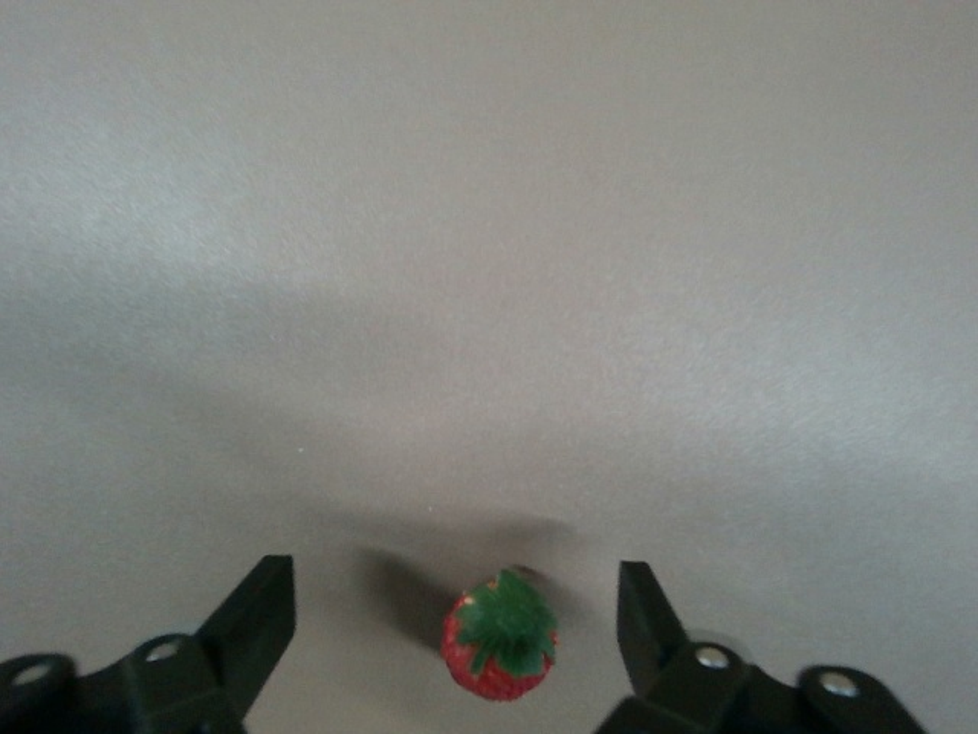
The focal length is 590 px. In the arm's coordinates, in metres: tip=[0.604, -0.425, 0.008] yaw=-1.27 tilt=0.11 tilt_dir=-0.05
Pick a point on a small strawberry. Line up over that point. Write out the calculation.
Small strawberry: at (500, 627)
Spot straight below the gripper: (456, 597)
Offset right in the image ≈ 0.011 m
Offset up in the image ≈ -0.004 m
Image right, in the arm's axes = (cos(yaw), sin(yaw)) = (cos(-1.27), sin(-1.27)) = (0.296, -0.955)
Image up, in the arm's axes = (-sin(yaw), cos(yaw)) = (0.955, 0.296)
Move = offset right × image right + offset up × image up = 0.011 × (0.296, -0.955) + (-0.004) × (0.955, 0.296) = (-0.001, -0.012) m
Goal = tip + move = (0.604, -0.425) + (-0.001, -0.012) = (0.603, -0.437) m
Distance to move = √((-0.001)² + (-0.012)²) = 0.012 m
Already lined up (within 0.02 m)? 0.012 < 0.02, so yes
